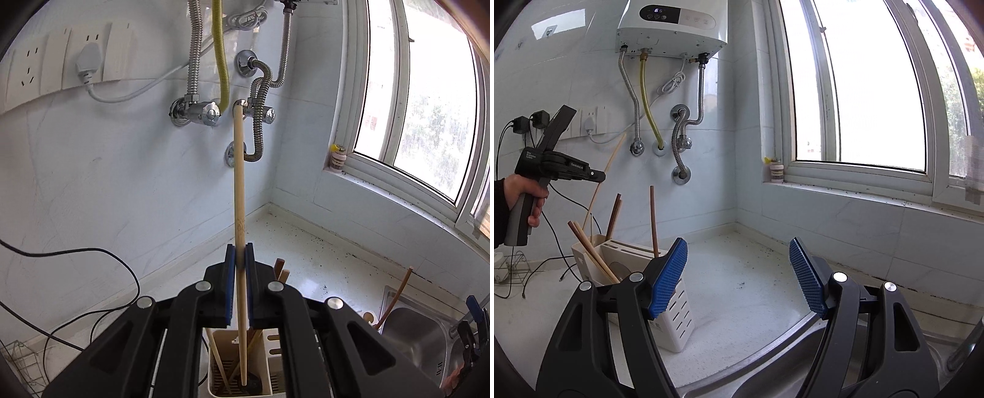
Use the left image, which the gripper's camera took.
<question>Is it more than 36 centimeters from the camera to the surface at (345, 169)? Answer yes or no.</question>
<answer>Yes</answer>
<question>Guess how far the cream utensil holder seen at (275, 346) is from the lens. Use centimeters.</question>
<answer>14.7 centimeters</answer>
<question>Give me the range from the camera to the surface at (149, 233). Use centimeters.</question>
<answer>31.4 centimeters</answer>
